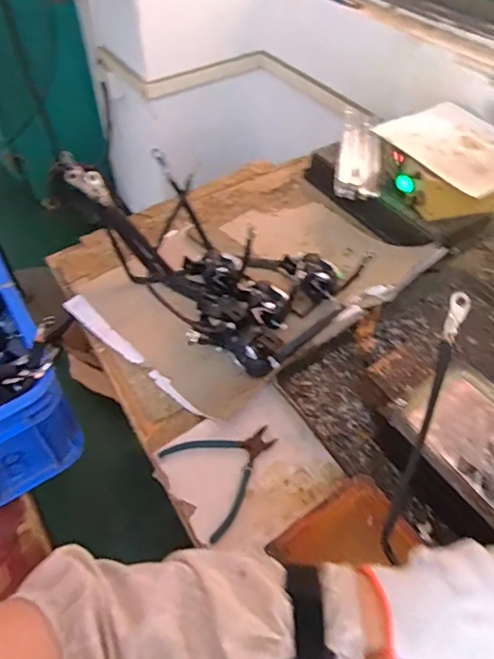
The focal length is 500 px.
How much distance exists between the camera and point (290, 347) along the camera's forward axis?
0.74m

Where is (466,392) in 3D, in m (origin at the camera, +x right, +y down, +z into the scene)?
(0.270, 0.074, 0.635)

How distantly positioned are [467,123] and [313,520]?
0.78 meters

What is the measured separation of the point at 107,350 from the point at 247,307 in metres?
0.24

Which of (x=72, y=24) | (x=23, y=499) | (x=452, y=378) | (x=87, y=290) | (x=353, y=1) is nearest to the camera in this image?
(x=452, y=378)

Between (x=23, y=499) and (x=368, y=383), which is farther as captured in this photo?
(x=23, y=499)

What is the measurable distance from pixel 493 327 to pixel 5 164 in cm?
199.2

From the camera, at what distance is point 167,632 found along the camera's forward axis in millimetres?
318

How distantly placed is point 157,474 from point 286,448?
0.17 metres

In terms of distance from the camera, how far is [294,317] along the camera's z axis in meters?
0.84

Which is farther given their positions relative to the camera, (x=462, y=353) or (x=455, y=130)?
(x=455, y=130)

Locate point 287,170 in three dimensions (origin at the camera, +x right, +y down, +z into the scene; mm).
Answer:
(93, -366, 1118)

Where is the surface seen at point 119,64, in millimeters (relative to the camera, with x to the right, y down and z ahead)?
(-389, -814, 1451)

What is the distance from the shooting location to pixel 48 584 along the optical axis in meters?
0.33

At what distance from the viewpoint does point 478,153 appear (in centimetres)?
86.1

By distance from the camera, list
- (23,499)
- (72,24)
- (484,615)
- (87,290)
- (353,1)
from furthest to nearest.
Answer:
(72,24) → (353,1) → (87,290) → (23,499) → (484,615)

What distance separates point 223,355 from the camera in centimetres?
78.0

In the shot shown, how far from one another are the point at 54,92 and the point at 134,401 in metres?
1.72

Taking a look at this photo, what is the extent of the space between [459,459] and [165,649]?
386 mm

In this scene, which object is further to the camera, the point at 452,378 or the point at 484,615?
the point at 452,378

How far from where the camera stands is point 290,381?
0.74 m

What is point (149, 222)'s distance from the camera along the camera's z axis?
1.00 m

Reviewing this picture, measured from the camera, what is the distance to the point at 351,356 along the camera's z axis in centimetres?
76.5
